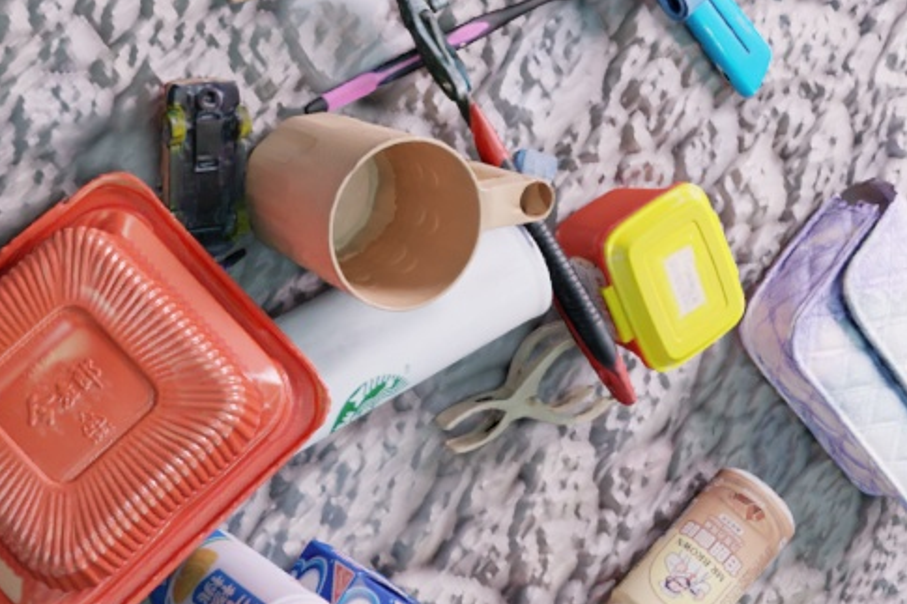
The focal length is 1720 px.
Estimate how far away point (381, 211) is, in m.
0.811
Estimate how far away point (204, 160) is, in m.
0.821
